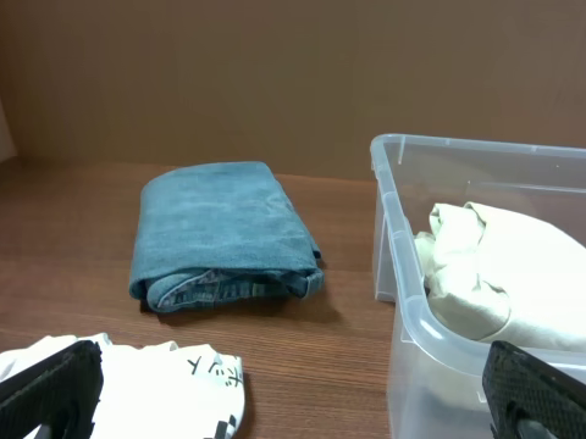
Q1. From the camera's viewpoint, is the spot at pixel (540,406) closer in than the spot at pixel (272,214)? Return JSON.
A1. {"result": true}

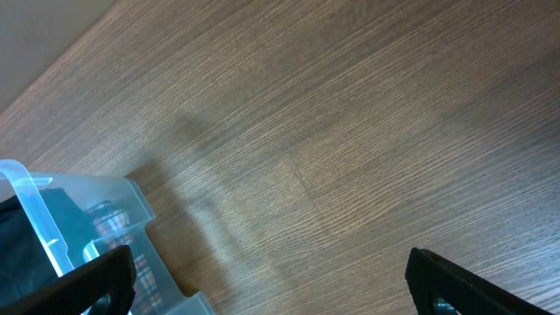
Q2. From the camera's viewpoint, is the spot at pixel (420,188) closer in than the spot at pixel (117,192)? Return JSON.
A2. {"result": true}

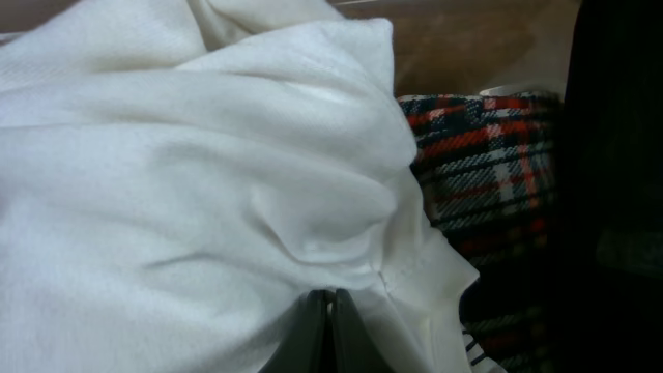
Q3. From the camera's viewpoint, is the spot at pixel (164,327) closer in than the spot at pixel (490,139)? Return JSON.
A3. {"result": true}

